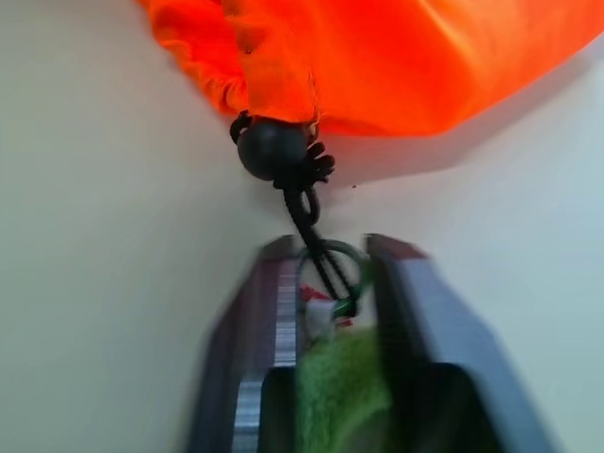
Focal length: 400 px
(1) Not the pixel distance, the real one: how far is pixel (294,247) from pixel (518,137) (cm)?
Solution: The distance is about 12.5 cm.
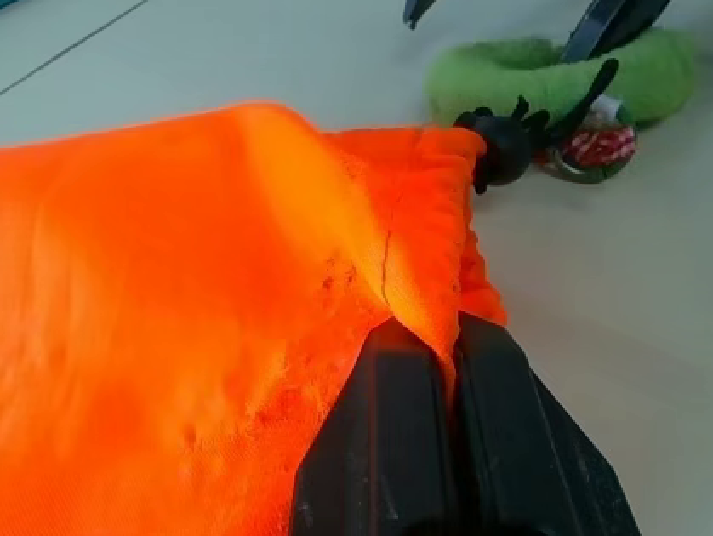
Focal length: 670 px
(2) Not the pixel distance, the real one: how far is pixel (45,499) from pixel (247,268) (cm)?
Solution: The distance is about 5.4 cm.
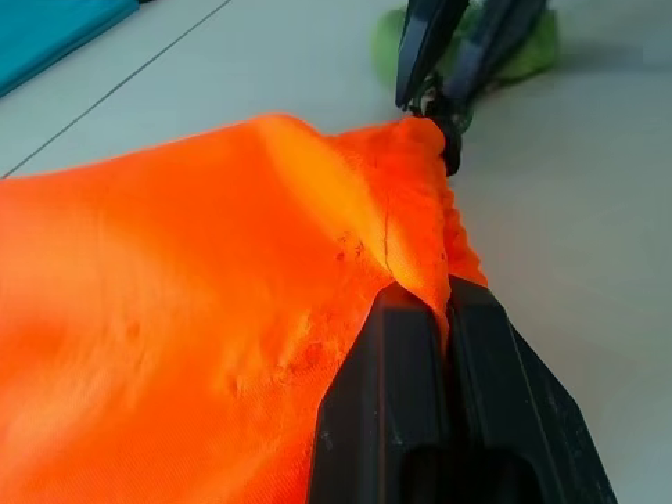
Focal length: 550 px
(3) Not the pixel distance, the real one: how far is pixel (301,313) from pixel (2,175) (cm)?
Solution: The distance is about 21.6 cm.
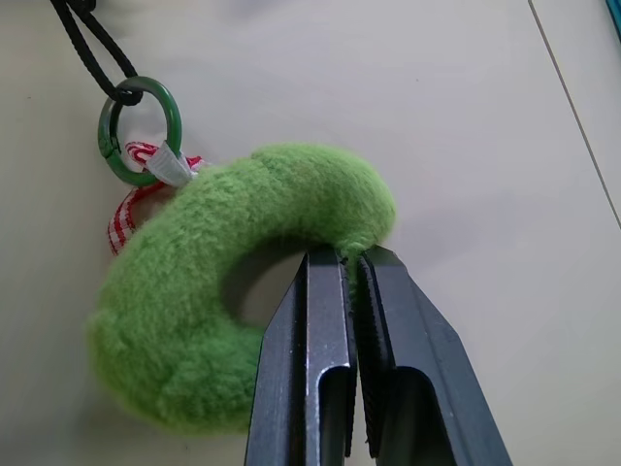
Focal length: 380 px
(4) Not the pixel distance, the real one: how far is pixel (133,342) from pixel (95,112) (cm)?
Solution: The distance is about 6.6 cm.
